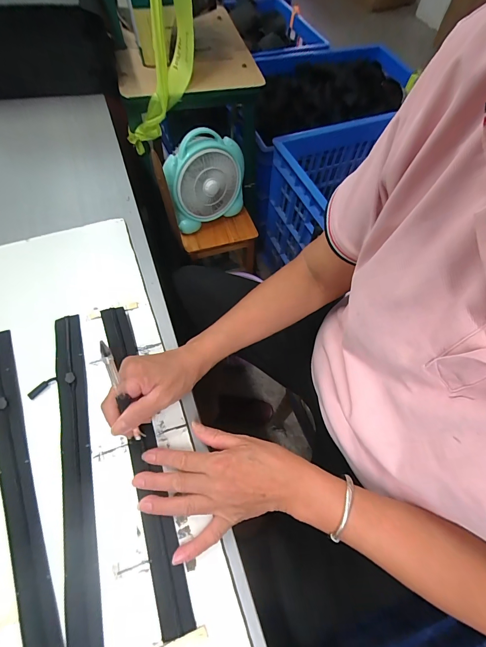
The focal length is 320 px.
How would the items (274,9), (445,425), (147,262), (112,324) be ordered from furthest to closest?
1. (274,9)
2. (147,262)
3. (112,324)
4. (445,425)

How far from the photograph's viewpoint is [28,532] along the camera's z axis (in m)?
0.316

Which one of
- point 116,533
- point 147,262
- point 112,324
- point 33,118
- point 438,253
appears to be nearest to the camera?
point 438,253

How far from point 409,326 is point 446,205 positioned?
3.67 inches

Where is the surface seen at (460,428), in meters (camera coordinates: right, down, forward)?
(0.160, 0.077, 0.232)

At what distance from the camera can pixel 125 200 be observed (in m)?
0.559

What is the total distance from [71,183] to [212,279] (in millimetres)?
321

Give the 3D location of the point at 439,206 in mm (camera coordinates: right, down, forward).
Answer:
(134, -80, 215)

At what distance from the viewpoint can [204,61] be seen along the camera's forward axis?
764 millimetres

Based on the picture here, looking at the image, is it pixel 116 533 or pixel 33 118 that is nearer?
pixel 116 533

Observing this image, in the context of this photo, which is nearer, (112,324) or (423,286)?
(423,286)

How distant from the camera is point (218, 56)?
0.780 metres

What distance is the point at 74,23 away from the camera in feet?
1.806

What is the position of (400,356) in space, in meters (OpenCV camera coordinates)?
(0.136, 0.029, 0.272)

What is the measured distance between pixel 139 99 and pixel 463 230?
75.7cm

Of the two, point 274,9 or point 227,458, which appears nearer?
point 227,458

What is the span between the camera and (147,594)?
0.297 meters

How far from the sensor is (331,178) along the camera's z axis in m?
1.063

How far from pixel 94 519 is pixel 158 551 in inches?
2.92

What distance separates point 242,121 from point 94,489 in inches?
49.92

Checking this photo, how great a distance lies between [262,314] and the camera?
1.297 ft

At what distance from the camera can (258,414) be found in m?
1.080

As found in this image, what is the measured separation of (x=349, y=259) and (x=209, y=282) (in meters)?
0.315
